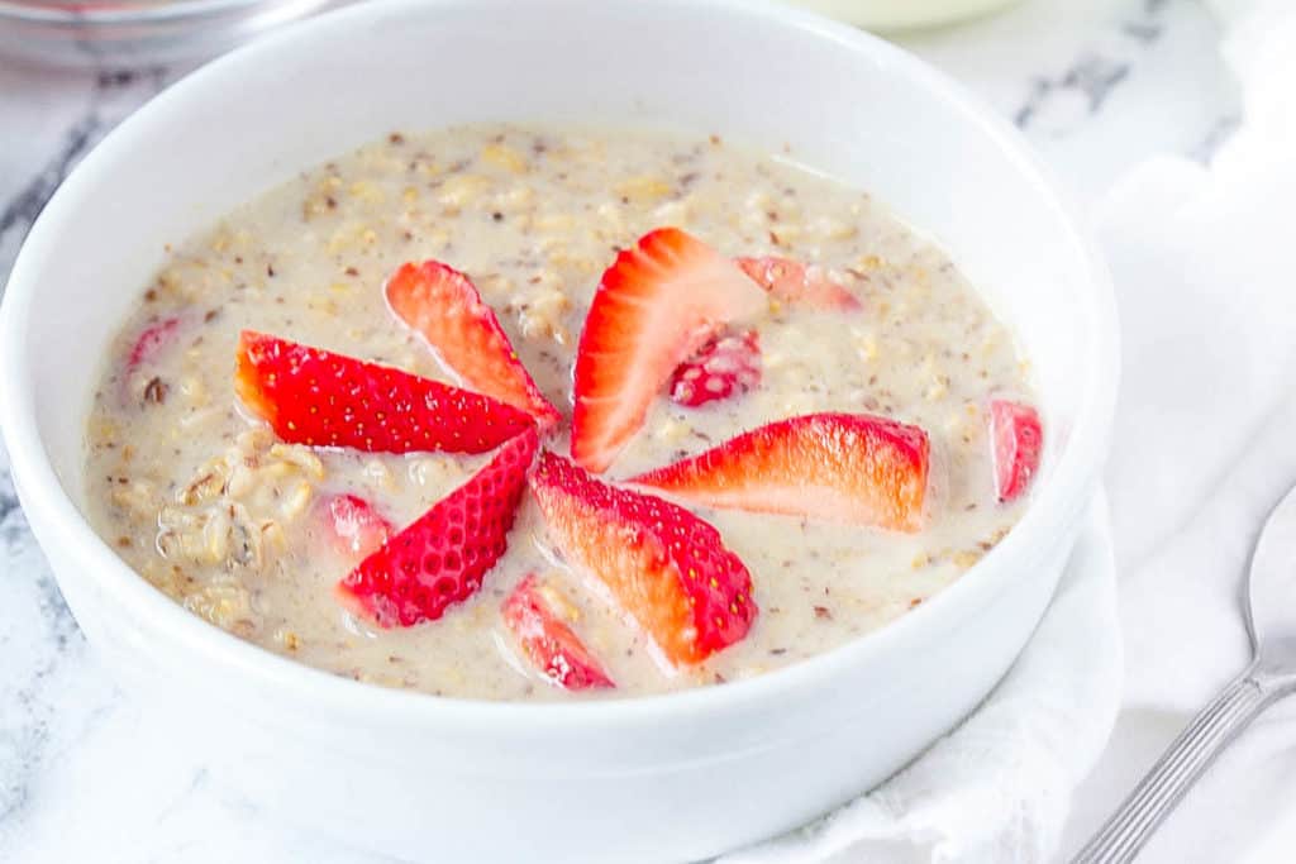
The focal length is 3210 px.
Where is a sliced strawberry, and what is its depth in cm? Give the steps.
Location: (810, 471)
Edges: (629, 481), (927, 471)
Size in pixels = √((927 - 629)² + (481 - 471)²) = 298 px
True size ≈ 3.6 cm
Distance from the camera = focal length · true size / size in pixels = 3210 · 3.6 / 298 = 38.8 cm
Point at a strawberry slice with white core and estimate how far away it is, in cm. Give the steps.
Location: (365, 402)
Edges: (234, 375), (530, 426)
Size in pixels = √((530 - 234)² + (426 - 375)²) = 300 px
True size ≈ 3.7 cm
Distance from the camera = focal length · true size / size in pixels = 3210 · 3.7 / 300 = 39.6 cm
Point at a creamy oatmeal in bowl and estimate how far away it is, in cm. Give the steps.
Location: (560, 416)
Edges: (87, 429), (1033, 410)
Size in pixels = √((1033 - 87)² + (429 - 410)²) = 946 px
True size ≈ 11.6 cm
Distance from the camera = focal length · true size / size in pixels = 3210 · 11.6 / 946 = 39.4 cm
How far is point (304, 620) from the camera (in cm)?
37.1
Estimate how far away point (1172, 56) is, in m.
0.495
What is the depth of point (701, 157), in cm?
44.4
